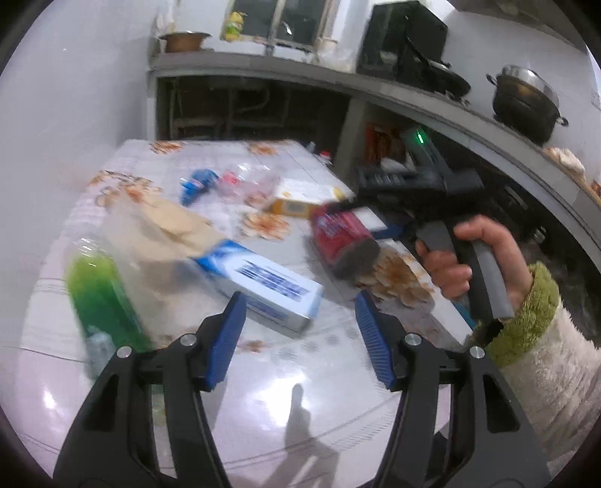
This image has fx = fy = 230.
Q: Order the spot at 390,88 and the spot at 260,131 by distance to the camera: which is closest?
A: spot at 390,88
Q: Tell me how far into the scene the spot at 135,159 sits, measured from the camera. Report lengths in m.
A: 0.421
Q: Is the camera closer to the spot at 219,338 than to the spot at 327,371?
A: Yes
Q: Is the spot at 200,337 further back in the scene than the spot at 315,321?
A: No
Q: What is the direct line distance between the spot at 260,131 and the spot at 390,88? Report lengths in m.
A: 0.884
